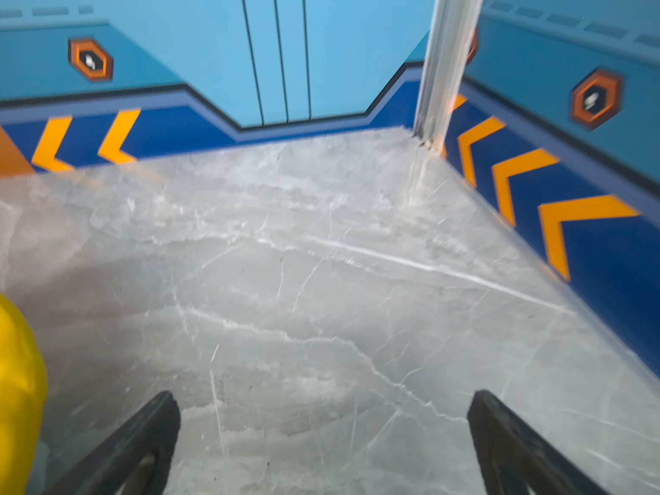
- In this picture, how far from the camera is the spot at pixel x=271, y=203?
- Close to 32.8 centimeters.
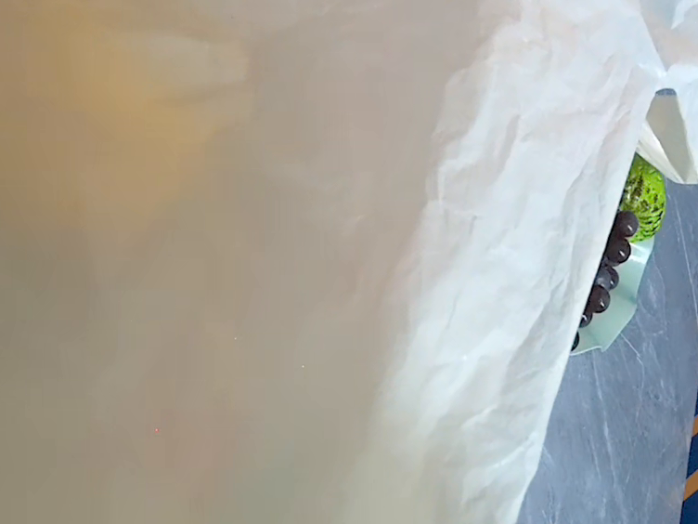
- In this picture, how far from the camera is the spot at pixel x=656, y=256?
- Close to 68.5 centimeters.
